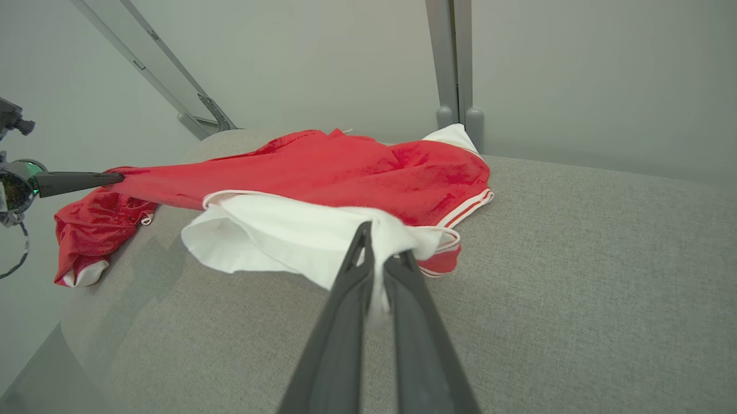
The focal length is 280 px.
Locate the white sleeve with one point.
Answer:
(276, 230)

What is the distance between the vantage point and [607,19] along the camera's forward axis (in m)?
0.40

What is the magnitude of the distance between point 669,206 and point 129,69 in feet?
4.59

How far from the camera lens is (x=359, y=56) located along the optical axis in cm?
66.1

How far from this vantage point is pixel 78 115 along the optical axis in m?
0.86

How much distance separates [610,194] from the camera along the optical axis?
31.5 cm

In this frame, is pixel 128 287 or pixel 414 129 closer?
pixel 128 287

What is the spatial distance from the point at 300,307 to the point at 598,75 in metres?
0.59

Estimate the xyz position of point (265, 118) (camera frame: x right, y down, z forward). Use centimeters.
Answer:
(-39.9, -33.4, 109.1)

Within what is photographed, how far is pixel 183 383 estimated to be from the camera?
33.5cm

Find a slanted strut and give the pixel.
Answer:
[159,86]

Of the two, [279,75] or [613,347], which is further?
[279,75]

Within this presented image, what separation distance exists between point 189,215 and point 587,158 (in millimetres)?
800

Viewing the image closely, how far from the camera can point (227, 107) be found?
1.16 m

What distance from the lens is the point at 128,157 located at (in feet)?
3.28

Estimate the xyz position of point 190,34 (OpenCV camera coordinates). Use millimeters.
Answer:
(-570, -545, 880)

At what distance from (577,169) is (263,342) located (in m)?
0.43

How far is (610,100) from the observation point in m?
0.49
